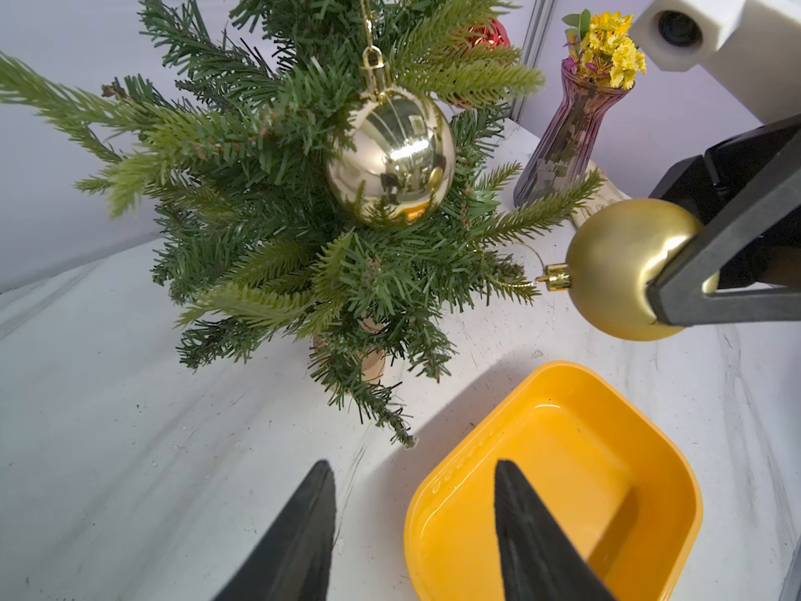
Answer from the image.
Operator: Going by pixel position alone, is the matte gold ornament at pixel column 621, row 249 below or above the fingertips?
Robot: The matte gold ornament at pixel column 621, row 249 appears above the fingertips in the photo.
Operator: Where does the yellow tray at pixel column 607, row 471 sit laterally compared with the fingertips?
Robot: 19.1 cm right, more or less.
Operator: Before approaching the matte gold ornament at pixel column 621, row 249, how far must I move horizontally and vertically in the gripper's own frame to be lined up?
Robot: You'd move 7.9 cm right and 3.3 cm up.
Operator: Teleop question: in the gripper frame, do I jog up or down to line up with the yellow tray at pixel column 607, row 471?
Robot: The gripper should go down.
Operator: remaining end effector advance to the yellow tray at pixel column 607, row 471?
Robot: Something like 18.0 cm.
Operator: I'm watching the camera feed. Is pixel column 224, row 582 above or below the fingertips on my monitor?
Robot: In the picture, pixel column 224, row 582 is below the fingertips.
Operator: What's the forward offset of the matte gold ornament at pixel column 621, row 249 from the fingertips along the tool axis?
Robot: About 6.9 cm, forward only.
